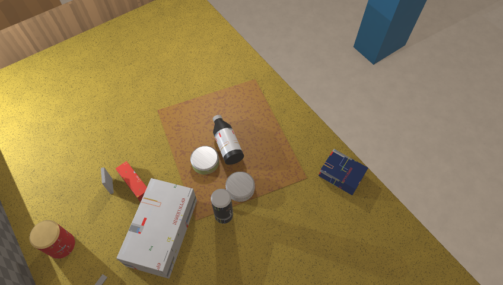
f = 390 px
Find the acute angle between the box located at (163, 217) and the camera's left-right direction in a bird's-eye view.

about 75 degrees

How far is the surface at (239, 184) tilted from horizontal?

about 0 degrees

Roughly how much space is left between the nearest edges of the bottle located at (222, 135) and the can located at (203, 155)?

about 0.010 metres

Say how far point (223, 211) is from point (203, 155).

about 0.224 metres

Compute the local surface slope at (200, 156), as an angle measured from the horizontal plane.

about 0 degrees

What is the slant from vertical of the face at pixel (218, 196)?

about 90 degrees

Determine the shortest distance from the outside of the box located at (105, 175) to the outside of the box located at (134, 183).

about 0.023 metres

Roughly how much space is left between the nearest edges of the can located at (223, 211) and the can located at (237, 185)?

about 0.025 metres

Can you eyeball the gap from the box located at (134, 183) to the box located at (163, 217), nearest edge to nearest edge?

about 0.013 metres

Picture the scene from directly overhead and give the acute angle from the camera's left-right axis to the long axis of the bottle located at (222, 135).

about 68 degrees

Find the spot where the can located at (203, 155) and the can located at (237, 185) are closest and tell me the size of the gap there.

about 0.054 metres

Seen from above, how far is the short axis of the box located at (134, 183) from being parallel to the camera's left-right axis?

about 41 degrees

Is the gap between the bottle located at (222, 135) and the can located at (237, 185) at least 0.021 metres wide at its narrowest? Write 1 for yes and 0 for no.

1

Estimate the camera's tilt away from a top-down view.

about 30 degrees

